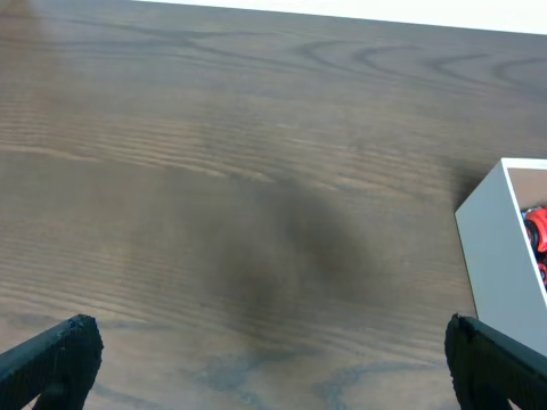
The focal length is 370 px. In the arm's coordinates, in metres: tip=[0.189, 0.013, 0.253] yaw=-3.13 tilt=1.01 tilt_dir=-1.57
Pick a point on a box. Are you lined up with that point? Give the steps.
Box: at (523, 183)
Spot straight below the gripper: (264, 405)
Offset right in the image ≈ 0.247 m
Offset up in the image ≈ 0.184 m
Image right, in the arm's axes = (cos(yaw), sin(yaw)) = (cos(-3.13), sin(-3.13)) = (-1.000, -0.012)
Image up, in the arm's axes = (-sin(yaw), cos(yaw)) = (0.012, -1.000)
Move = offset right * image right + offset up * image up = 0.247 * (-1.000, -0.012) + 0.184 * (0.012, -1.000) = (-0.245, -0.187) m
Goal = tip + move = (0.189, 0.013) + (-0.245, -0.187) = (-0.056, -0.174) m
Distance to move = sqrt((-0.245)^2 + (-0.187)^2) = 0.308 m
Lined up (within 0.02 m)? 0.308 >= 0.02, so no
